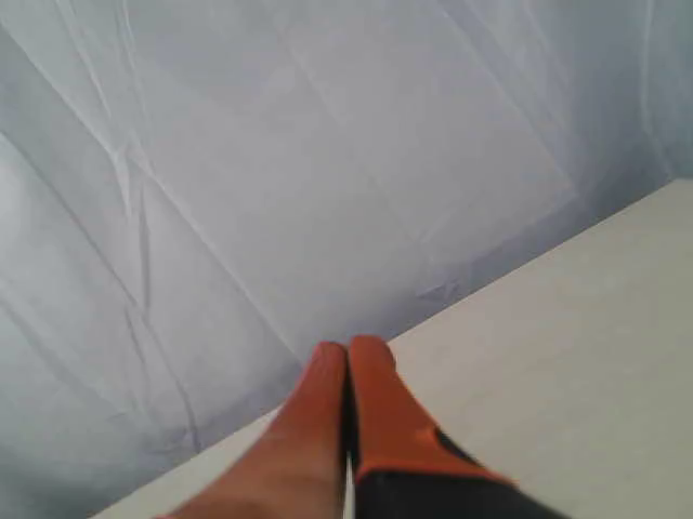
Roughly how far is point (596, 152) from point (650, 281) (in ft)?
0.762

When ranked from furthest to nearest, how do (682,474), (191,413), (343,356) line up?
(191,413) → (682,474) → (343,356)

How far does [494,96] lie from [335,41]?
205 millimetres

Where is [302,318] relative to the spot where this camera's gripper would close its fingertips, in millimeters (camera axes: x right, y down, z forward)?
(-59, 78, 600)

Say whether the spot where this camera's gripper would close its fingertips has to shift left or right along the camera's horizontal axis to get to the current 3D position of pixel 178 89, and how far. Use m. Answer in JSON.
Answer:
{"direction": "left", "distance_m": 0.192}

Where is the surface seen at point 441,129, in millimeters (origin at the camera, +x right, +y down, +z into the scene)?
(120, -133, 664)

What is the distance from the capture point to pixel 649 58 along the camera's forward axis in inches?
25.65

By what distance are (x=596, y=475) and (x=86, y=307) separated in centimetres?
60.0

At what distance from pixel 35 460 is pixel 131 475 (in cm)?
13.2

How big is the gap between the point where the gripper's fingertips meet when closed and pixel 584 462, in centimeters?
32.9

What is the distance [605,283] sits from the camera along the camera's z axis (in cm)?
54.9

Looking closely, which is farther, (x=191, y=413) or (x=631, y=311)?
(x=191, y=413)

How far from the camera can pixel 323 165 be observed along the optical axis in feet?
2.172

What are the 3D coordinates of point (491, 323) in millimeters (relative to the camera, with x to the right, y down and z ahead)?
(162, 98, 593)

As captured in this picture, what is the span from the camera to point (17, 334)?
69.2 centimetres

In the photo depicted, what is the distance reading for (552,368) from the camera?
475mm

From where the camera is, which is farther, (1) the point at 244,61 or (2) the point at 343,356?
(1) the point at 244,61

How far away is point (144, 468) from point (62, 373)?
0.183 metres

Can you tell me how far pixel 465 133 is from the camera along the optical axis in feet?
2.192

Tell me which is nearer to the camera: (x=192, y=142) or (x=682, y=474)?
(x=682, y=474)

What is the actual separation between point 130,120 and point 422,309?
0.440m

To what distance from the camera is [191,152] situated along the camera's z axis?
0.640m

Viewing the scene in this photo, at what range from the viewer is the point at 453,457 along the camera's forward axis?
0.073 metres

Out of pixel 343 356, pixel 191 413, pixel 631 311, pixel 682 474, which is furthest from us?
pixel 191 413

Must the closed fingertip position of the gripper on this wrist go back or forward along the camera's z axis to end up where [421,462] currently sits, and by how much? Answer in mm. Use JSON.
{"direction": "back", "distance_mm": 49}

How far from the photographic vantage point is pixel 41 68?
1.940ft

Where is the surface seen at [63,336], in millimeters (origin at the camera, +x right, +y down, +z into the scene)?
(-364, 131, 697)
